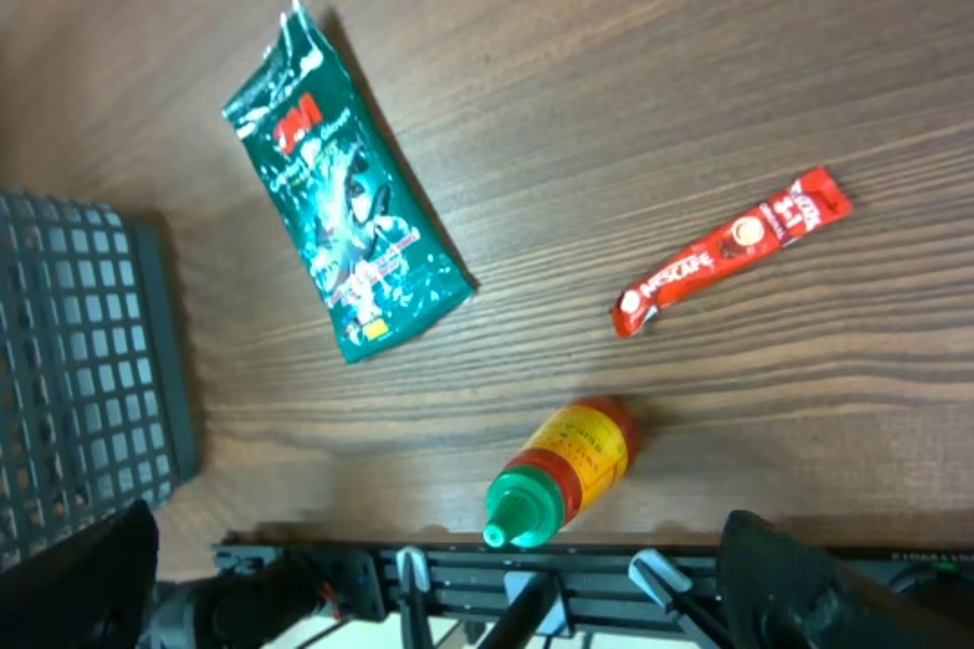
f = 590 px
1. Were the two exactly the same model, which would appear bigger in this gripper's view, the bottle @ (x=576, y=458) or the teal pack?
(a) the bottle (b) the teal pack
(a)
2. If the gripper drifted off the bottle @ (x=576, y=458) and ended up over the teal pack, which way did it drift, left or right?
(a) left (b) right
(a)
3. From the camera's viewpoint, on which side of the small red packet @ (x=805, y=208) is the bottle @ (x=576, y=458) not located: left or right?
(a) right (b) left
(a)
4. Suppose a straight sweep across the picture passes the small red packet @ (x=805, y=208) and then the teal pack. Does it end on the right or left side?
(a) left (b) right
(a)
